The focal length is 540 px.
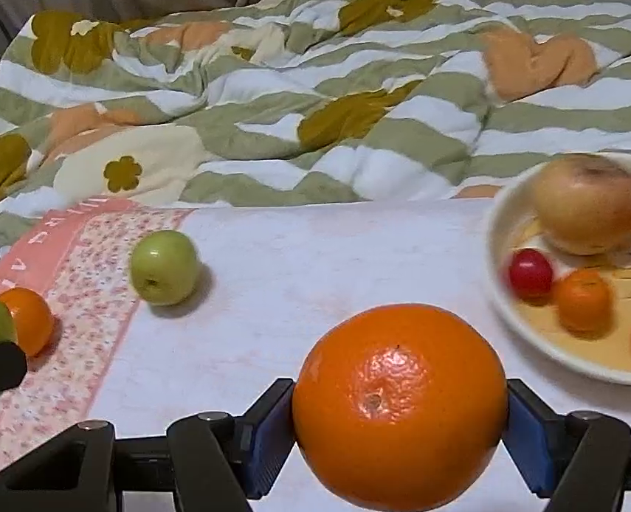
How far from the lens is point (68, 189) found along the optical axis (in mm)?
881

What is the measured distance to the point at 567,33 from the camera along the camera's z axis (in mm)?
921

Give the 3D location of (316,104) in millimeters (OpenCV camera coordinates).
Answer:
(-1, -257, 913)

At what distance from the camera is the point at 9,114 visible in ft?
3.637

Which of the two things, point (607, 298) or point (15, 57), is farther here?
point (15, 57)

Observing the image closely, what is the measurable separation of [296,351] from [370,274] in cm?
7.8

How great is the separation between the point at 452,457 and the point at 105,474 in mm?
71

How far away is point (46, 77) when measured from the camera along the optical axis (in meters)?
1.126

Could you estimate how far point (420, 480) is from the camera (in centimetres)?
11.1

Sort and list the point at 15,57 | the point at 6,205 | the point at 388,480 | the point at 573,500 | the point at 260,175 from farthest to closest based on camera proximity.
the point at 15,57
the point at 6,205
the point at 260,175
the point at 388,480
the point at 573,500

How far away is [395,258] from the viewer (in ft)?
1.288

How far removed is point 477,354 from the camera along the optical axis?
11.9cm

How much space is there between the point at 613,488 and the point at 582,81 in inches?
36.69

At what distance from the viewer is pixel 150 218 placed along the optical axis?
496mm

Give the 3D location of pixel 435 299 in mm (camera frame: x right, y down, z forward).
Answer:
(79, 29, 358)

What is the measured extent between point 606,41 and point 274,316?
86.7cm

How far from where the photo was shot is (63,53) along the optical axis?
1.112 metres

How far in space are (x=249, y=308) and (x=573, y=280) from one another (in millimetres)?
220

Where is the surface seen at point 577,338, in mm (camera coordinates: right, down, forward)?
(157, 50, 303)

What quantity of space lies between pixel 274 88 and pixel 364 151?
1.050 feet

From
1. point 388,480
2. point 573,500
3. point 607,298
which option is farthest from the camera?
point 607,298

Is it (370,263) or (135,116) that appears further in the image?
(135,116)

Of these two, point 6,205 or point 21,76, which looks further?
point 21,76
